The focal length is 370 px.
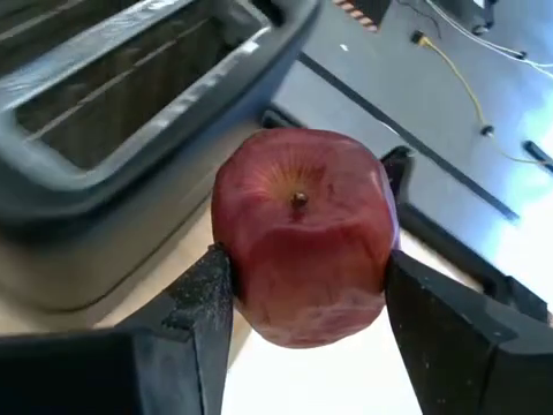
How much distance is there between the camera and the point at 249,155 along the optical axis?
11.1 cm

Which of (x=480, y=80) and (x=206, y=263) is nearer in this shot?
(x=206, y=263)

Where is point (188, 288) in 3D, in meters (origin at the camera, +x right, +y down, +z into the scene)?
(-0.017, 0.016, 0.074)

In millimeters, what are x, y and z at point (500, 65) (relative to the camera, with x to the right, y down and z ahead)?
(1587, -1008, 2585)

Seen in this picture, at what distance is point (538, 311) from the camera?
15.40 inches

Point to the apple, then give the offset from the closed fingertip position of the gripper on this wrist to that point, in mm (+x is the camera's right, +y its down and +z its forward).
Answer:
[303, 236], offset (-7, -11, -17)

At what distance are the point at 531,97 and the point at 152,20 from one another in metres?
3.111

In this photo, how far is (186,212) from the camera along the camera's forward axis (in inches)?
9.00

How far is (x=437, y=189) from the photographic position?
69.78 inches

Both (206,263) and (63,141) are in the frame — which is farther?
(63,141)

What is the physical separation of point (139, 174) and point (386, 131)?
1794mm

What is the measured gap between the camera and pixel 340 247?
0.093 metres

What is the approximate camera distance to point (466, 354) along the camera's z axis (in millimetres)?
70

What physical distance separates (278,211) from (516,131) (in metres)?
2.710

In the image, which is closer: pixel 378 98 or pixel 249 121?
pixel 249 121

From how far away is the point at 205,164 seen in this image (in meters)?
0.178

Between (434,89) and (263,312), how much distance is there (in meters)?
2.326

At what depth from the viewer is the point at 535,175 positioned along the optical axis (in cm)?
217.5
